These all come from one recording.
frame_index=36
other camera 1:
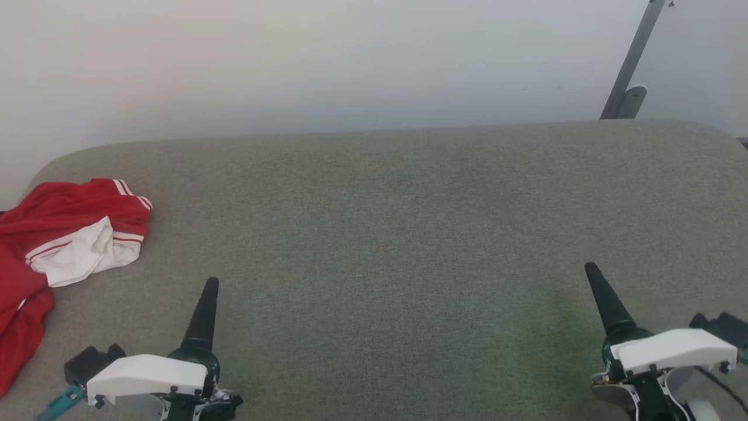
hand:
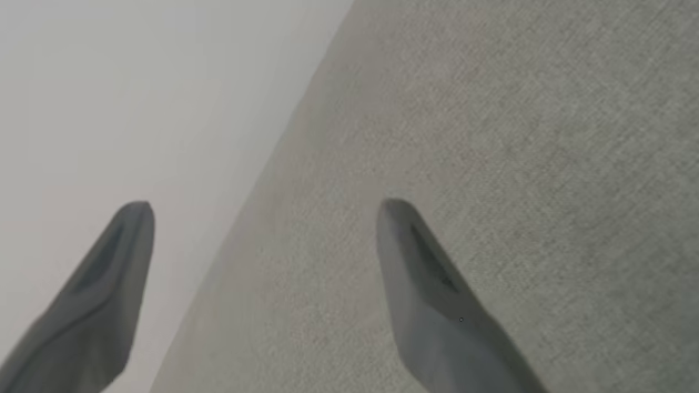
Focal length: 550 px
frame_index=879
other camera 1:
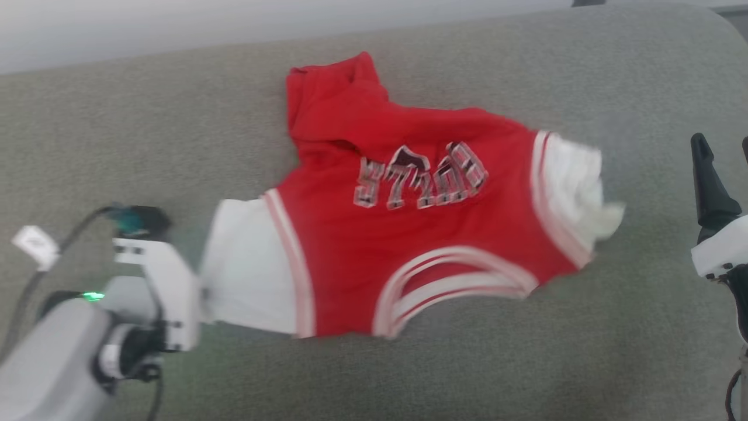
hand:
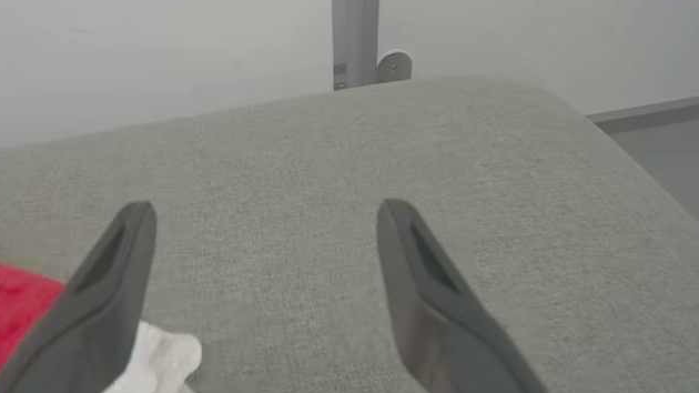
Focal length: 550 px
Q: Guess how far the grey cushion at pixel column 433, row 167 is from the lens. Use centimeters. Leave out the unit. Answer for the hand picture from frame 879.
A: 37.5
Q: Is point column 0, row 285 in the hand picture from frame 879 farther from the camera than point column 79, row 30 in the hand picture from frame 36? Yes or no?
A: no
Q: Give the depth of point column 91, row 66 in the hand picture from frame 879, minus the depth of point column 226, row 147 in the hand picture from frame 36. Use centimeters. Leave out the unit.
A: -15.6
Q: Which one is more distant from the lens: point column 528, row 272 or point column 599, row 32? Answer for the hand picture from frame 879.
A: point column 599, row 32
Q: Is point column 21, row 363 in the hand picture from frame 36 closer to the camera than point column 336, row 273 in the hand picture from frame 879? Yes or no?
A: yes
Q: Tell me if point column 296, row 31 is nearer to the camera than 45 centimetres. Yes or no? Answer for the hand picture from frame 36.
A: no
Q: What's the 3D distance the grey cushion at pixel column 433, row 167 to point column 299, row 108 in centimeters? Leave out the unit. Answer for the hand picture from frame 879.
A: 11.6
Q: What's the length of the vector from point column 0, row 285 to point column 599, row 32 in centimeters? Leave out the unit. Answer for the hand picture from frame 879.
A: 75.9
